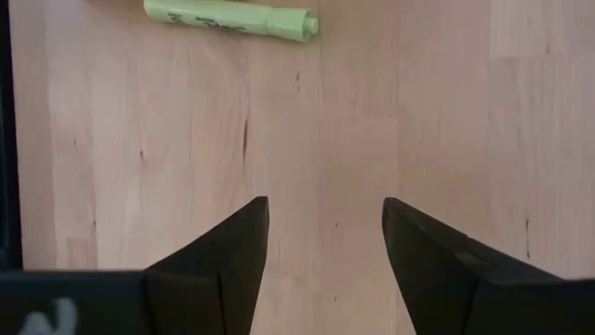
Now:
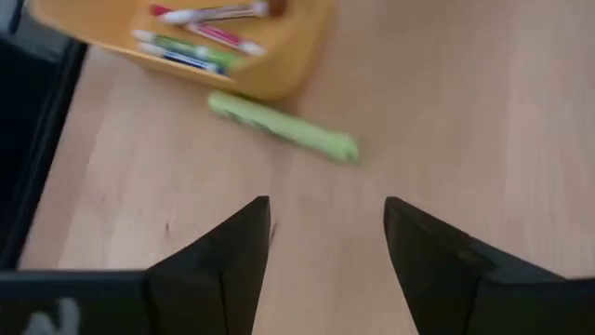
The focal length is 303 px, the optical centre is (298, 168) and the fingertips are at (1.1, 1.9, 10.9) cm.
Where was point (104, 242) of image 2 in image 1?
[88, 185]
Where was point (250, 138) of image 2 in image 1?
[200, 39]
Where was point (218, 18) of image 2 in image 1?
out of view
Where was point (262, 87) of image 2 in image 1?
out of view
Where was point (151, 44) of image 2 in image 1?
out of view
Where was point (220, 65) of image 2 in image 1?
out of view
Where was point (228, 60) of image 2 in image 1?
out of view
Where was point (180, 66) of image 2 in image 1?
out of view
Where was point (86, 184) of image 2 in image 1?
[55, 130]
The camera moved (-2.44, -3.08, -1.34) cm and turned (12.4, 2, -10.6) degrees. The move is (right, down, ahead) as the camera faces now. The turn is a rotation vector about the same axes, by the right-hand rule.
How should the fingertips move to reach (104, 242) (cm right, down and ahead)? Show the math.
Match in image 1: (88, 185)
Lens distortion: small
Without the rotation = (88, 185) rotated by (-12.4, -2, 10.6) degrees = (61, 211)
Parallax in x = 61 - 104 = -43 px
Pixels from centre = 61 - 298 = -237 px
Depth = (focal length * move right - pixels from centre * move ahead) / parallax = (303 * (-2.44) - (-237) * (-1.34)) / (-43) = (-739.32 - 317.58) / (-43) = -1056.9 / (-43) = 24.6 cm
Right of the camera: about -15.9 cm
Down from the camera: about 6.1 cm
Offset = (right, down, depth) - fingertips = (-15.9, 6.1, 24.6) - (1.1, 1.9, 10.9) = (-17.0, 4.2, 13.7) cm
Would the fingertips close on that exact spot? no
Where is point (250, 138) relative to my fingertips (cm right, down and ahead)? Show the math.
Match in image 1: (200, 39)
Lens distortion: small
Without the rotation = (200, 39) rotated by (-12.4, -2, 10.6) degrees = (214, 94)
Parallax in y = 94 - 138 = -44 px
Pixels from centre = 94 - 168 = -74 px
Depth = (focal length * move down - pixels from centre * move ahead) / parallax = (303 * (-3.08) - (-74) * (-1.34)) / (-44) = (-933.24 - 99.16) / (-44) = -1032.4 / (-44) = 23.5 cm
Right of the camera = (x - centre x) * depth / focal length = (250 - 298) * 23.5 / 303 = -3.7 cm
Down from the camera = (y - centre y) * depth / focal length = (138 - 168) * 23.5 / 303 = -2.3 cm
Offset = (right, down, depth) - fingertips = (-3.7, -2.3, 23.5) - (1.1, 1.9, 10.9) = (-4.8, -4.2, 12.6) cm
Would the fingertips close on that exact spot? no
